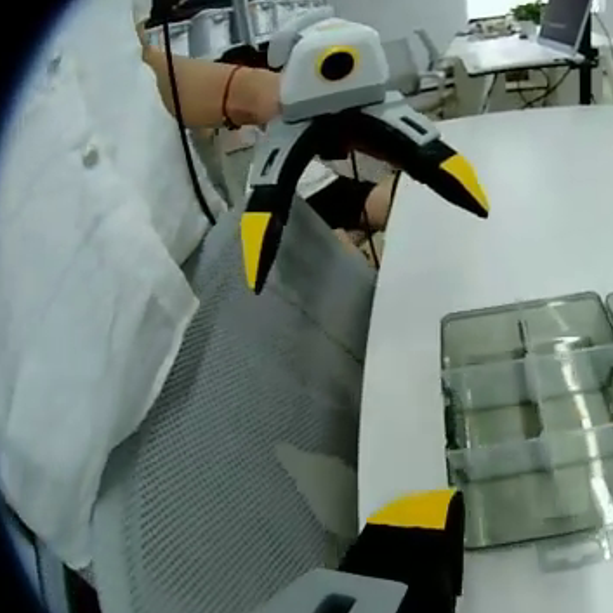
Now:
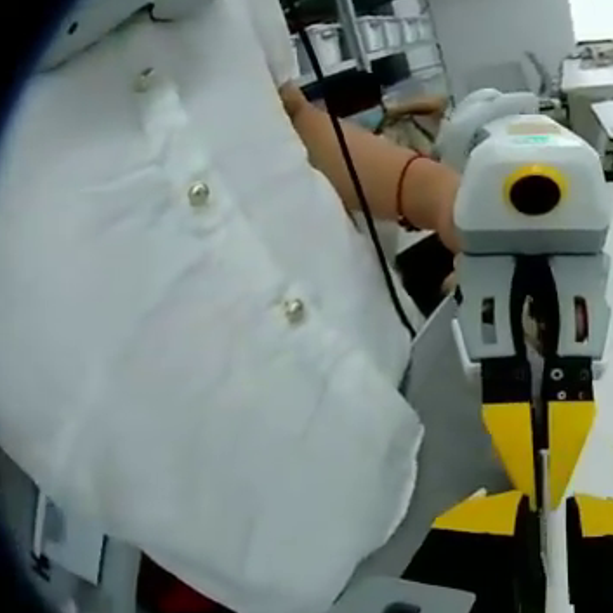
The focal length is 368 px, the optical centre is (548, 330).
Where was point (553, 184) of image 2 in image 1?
moved
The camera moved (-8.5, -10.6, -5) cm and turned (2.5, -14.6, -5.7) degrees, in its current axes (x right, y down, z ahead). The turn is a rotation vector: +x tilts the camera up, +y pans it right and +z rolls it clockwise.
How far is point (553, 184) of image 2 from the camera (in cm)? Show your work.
In image 1: it moved, so can't triangulate
Depth ≈ 15.0 cm
